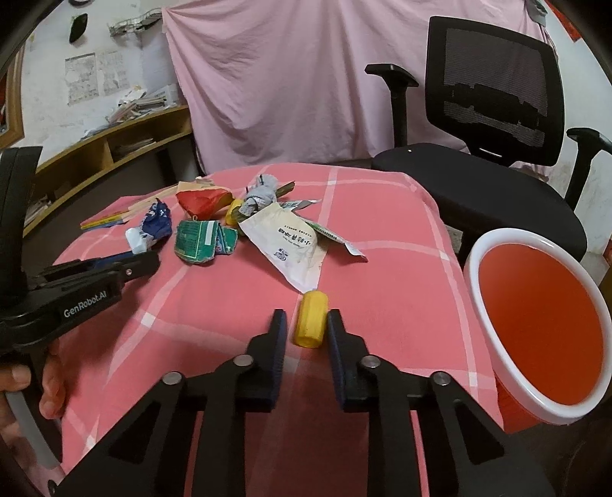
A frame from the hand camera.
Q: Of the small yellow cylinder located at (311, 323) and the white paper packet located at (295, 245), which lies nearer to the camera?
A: small yellow cylinder
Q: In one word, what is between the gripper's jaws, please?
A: Cylinder
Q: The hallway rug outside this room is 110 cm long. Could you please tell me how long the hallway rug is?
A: 110 cm long
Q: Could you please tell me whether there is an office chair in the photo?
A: Yes, there is a black office chair behind the table.
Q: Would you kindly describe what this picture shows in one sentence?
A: A black gripper reaches towards a small yellow cylinder on a table with a pink checked cloth, with crumpled wrappers, a black chair and an orange bin nearby.
